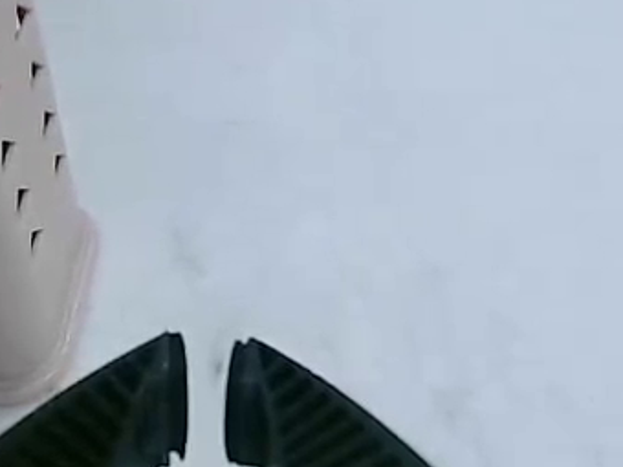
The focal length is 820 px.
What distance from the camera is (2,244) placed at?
18.3 centimetres

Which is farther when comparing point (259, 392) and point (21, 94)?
point (21, 94)

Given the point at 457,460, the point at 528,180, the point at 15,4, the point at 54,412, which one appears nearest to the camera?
the point at 54,412

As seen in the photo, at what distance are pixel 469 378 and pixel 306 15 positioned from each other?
0.173 meters

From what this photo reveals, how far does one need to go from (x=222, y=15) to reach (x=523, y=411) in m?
0.199

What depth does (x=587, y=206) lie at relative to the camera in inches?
11.27

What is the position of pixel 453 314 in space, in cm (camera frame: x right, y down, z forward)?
(4.3, 2.5, 25.6)

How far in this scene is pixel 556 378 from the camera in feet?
0.801

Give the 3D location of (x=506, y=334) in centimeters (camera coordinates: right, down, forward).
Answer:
(5.8, 3.0, 25.2)

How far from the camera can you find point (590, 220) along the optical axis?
11.11 inches

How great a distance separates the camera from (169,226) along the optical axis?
0.270 metres

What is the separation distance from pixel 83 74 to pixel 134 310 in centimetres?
11.4

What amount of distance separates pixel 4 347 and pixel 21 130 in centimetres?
6.1

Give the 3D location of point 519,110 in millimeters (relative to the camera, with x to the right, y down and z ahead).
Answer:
(76, -45, 313)

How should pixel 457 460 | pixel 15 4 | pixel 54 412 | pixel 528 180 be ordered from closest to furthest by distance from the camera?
1. pixel 54 412
2. pixel 15 4
3. pixel 457 460
4. pixel 528 180

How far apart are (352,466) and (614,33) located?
0.285m

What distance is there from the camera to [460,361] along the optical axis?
24.5 centimetres

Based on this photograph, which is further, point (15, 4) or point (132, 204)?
point (132, 204)

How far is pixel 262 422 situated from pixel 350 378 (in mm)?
119

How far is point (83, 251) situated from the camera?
0.254m

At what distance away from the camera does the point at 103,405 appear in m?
0.116

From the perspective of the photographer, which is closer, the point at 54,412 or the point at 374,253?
the point at 54,412

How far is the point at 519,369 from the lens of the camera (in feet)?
0.804
